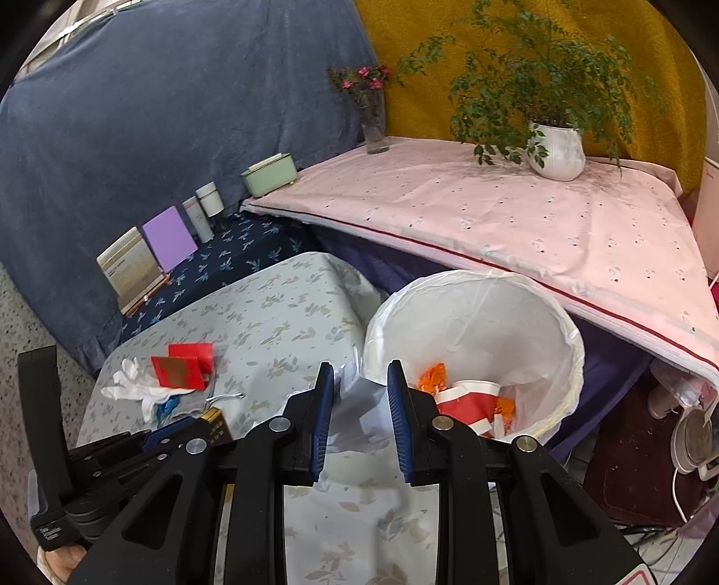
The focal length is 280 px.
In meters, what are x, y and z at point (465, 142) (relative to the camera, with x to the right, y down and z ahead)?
(0.404, -0.622, 0.904)

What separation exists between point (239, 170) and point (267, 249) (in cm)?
43.5

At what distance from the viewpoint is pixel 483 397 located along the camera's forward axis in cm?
40.0

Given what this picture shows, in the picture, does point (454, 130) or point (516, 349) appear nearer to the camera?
point (516, 349)

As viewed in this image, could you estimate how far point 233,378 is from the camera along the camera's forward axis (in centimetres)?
34.5

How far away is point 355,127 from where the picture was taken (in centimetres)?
112.8

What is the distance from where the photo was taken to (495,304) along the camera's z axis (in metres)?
0.369

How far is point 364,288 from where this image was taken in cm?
63.2

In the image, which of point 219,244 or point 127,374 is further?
point 219,244

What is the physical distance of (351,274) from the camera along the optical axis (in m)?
0.619

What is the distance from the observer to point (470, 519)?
4.2cm

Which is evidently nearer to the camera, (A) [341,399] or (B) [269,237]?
(A) [341,399]

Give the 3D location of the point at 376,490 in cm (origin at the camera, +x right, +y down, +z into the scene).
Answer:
(1.3, 16.2, 20.2)

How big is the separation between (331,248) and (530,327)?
728 mm

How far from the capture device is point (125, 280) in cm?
76.2

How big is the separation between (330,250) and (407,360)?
0.636 m

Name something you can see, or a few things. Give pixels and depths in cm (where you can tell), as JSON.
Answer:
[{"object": "crumpled white printed paper", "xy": [360, 414]}, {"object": "white-lined trash bin", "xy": [472, 288], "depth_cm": 37.1}, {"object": "pink-covered ledge", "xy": [517, 212], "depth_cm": 42.5}, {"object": "potted plant", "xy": [555, 151], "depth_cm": 44.4}, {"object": "red-and-white paper cup", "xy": [468, 396], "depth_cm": 39.7}]

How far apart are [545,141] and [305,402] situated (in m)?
0.687
